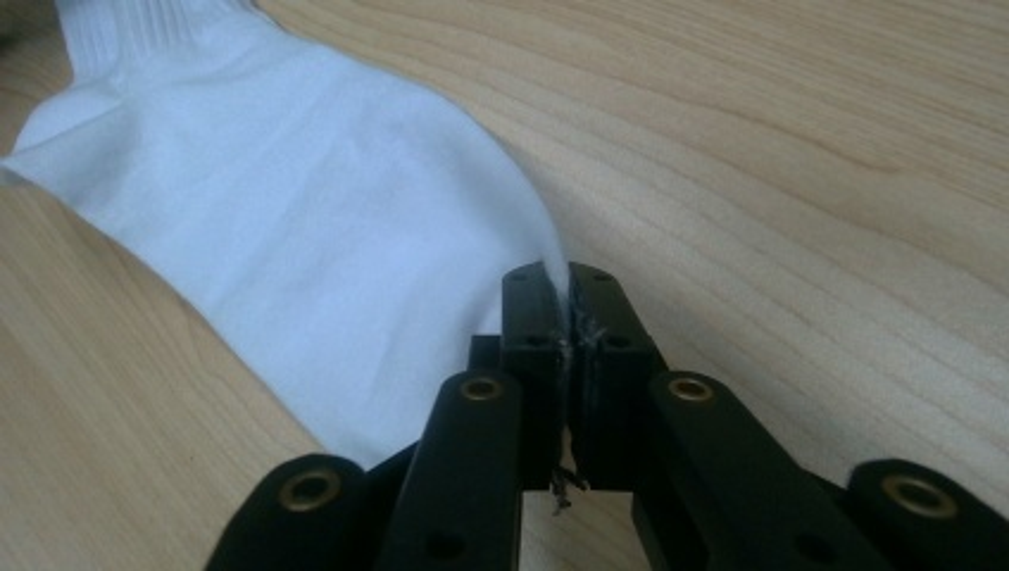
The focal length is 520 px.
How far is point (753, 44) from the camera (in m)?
0.142
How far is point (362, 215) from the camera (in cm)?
13.9
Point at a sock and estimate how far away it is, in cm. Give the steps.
Position in the image: (303, 186)
Opposite edges: (186, 296), (374, 69)
Apparent size = √((374 − 186)² + (296 − 69)²) = 295 px
Actual size ≈ 8.8 cm
Depth = focal length × actual size / apparent size = 520 × 8.8 / 295 = 15.5 cm
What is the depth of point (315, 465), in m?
0.061
